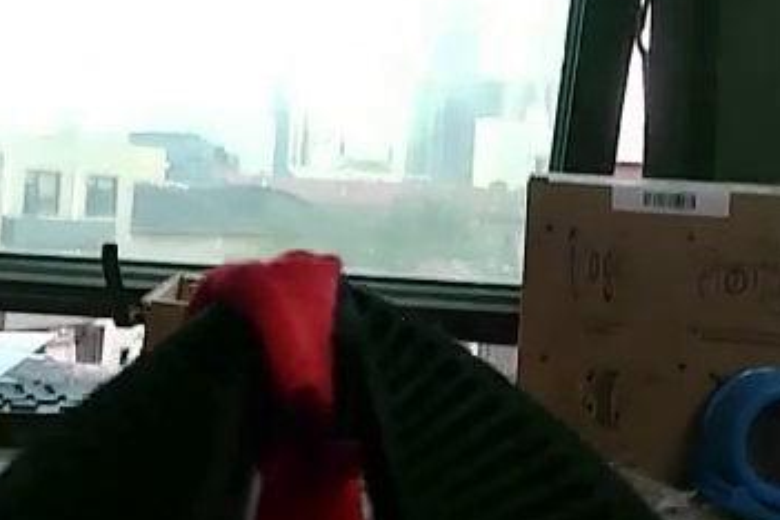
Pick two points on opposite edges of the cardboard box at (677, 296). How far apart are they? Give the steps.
True size ≈ 17.8 cm
Endpoints: (667, 480), (684, 183)
Apparent size = sqrt((684 - 667)^2 + (480 - 183)^2) = 297 px
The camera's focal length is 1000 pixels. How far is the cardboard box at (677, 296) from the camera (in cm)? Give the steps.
Distance = focal length * true size / apparent size = 1000 * 17.8 / 297 = 59.9 cm
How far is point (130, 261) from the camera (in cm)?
96.1
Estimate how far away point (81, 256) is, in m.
0.967
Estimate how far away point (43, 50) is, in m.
0.963
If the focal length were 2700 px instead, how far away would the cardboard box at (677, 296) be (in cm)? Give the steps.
Distance = focal length * true size / apparent size = 2700 * 17.8 / 297 = 161.8 cm
